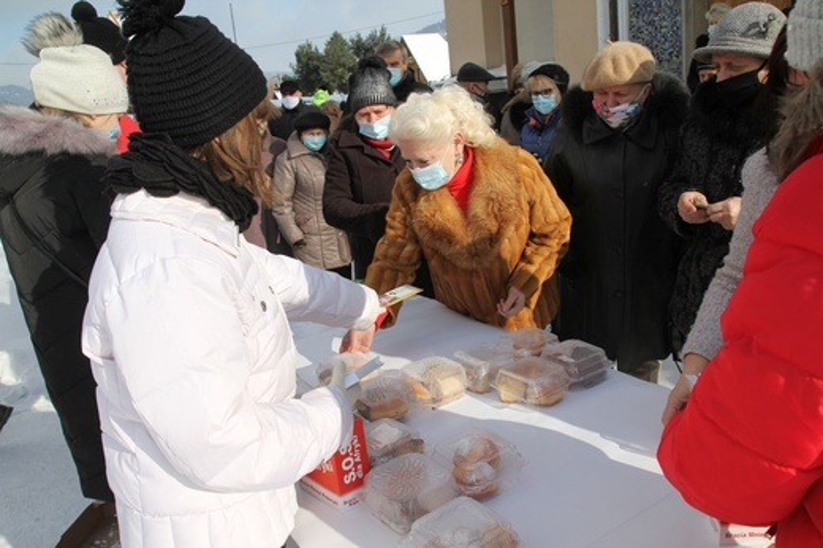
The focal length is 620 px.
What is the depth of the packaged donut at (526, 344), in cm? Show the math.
Edge pixels: (502, 344), (557, 340)
Physical size ~ 15.9 cm
Apparent size = sqrt((557 - 502)**2 + (344 - 340)**2) = 55 px
Distance from the camera = focal length * physical size / apparent size = 620 * 15.9 / 55 = 179.2 cm
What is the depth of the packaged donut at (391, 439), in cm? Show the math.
Edge pixels: (368, 453), (423, 438)
Physical size ~ 13.1 cm
Apparent size = sqrt((423 - 368)**2 + (453 - 438)**2) = 57 px
Distance from the camera = focal length * physical size / apparent size = 620 * 13.1 / 57 = 142.5 cm
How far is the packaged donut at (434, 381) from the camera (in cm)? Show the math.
Edge pixels: (414, 394), (464, 369)
Physical size ~ 15.2 cm
Apparent size = sqrt((464 - 414)**2 + (394 - 369)**2) = 56 px
Distance from the camera = focal length * physical size / apparent size = 620 * 15.2 / 56 = 168.3 cm
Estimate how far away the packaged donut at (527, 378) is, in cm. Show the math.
Edge pixels: (495, 377), (569, 385)
Physical size ~ 19.5 cm
Apparent size = sqrt((569 - 495)**2 + (385 - 377)**2) = 74 px
Distance from the camera = focal length * physical size / apparent size = 620 * 19.5 / 74 = 163.4 cm
